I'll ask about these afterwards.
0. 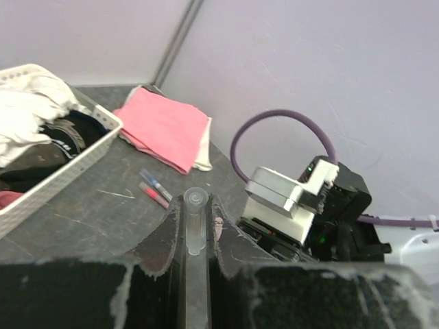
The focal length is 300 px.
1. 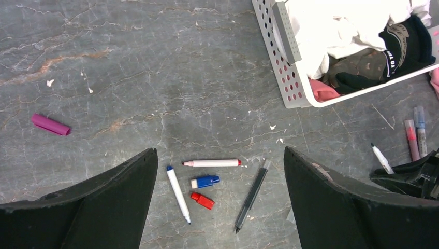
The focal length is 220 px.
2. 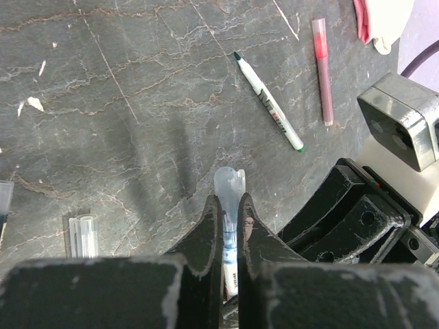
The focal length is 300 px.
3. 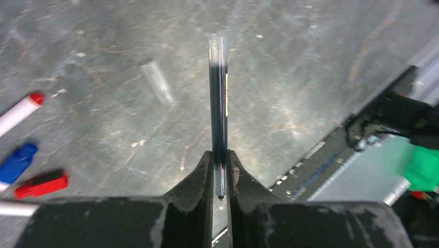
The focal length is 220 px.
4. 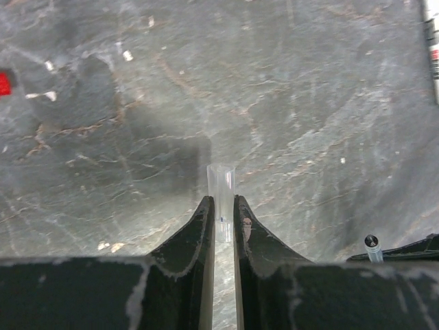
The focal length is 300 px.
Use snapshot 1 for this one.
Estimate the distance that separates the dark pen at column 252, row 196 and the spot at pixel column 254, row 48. 23.2 cm
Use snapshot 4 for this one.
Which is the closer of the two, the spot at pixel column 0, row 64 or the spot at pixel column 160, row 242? The spot at pixel column 0, row 64
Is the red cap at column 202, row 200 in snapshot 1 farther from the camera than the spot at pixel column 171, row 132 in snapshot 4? Yes
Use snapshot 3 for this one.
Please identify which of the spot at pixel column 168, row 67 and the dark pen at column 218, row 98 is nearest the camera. The dark pen at column 218, row 98
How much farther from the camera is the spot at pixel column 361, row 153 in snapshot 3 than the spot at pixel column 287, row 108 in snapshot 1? 12.3 cm
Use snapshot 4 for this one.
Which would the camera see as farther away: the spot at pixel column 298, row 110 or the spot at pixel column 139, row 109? The spot at pixel column 298, row 110
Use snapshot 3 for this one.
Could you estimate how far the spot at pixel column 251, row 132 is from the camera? 28.8 cm
